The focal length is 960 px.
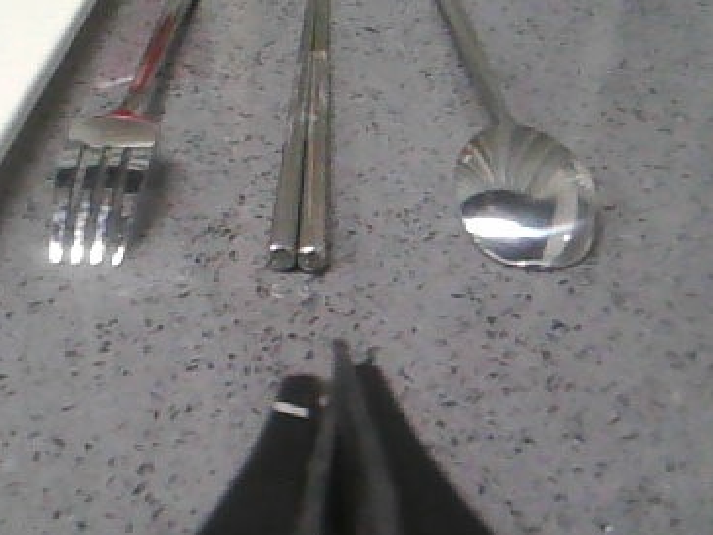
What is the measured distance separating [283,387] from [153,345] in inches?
1.21

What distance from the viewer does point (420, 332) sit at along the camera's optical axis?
21.7 centimetres

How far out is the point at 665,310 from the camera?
22.8 centimetres

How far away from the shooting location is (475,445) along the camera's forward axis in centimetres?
19.3

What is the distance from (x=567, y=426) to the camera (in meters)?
0.198

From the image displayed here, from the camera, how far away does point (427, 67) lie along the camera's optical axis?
0.322 metres

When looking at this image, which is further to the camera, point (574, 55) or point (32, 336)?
point (574, 55)

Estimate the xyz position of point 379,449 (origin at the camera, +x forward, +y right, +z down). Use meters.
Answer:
(0.094, 0.002, 0.017)

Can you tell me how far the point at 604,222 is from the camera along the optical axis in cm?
25.6

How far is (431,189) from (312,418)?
0.168m

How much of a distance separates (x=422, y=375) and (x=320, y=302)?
0.102 feet

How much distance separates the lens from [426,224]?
9.85 inches

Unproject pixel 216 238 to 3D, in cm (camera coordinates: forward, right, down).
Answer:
(24.1, -3.5, -0.7)

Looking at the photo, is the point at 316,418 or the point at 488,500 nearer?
the point at 316,418

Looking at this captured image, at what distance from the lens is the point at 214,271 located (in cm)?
23.0

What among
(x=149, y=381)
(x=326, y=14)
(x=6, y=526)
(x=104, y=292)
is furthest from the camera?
(x=326, y=14)

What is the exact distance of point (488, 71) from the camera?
316mm

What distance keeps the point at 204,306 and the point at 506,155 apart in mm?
98

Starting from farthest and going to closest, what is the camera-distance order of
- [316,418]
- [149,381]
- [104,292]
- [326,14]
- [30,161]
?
[326,14]
[30,161]
[104,292]
[149,381]
[316,418]

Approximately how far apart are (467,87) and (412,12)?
6.1 cm

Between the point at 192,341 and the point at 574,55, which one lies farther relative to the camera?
the point at 574,55

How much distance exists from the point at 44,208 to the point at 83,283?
0.112ft

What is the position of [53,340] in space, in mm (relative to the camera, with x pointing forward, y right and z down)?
(209, -65, 16)
